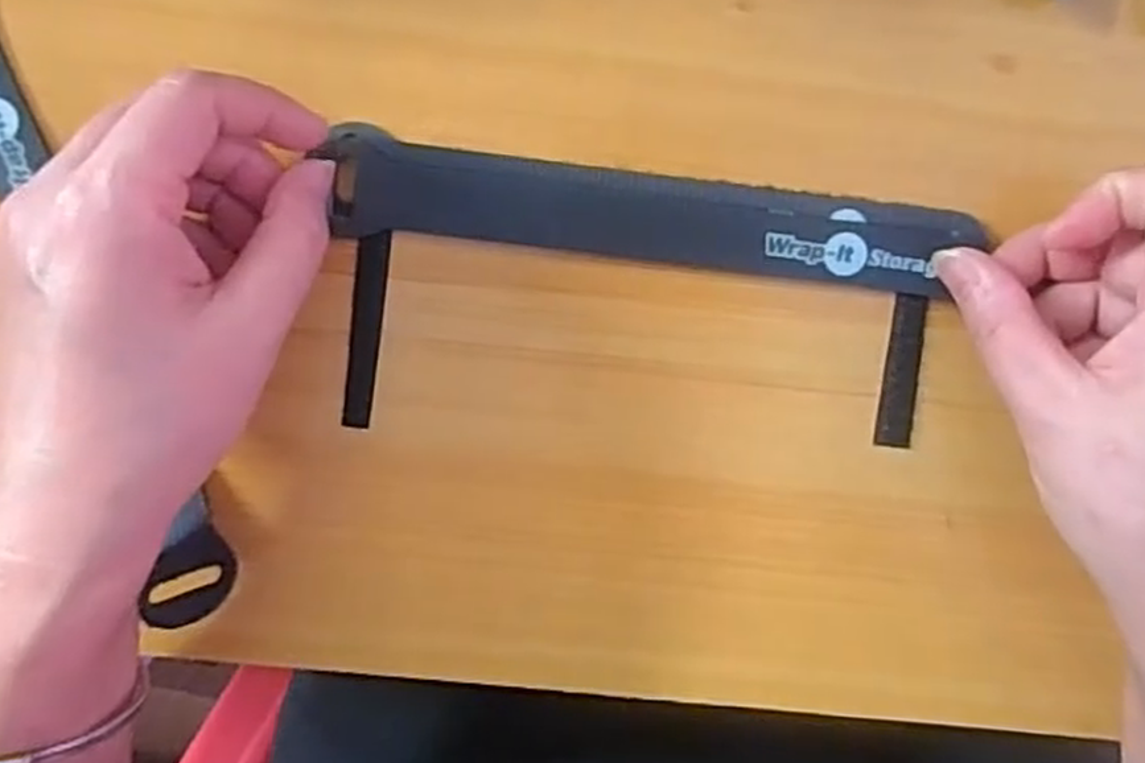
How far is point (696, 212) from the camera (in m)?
0.279
